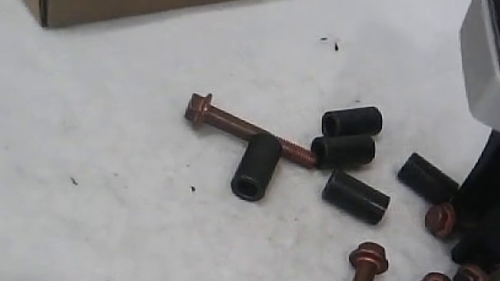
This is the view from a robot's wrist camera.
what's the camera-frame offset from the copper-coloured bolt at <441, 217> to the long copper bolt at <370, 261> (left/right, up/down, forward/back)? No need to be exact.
4 centimeters left, 2 centimeters down and 4 centimeters back

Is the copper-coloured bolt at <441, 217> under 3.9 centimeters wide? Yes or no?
yes

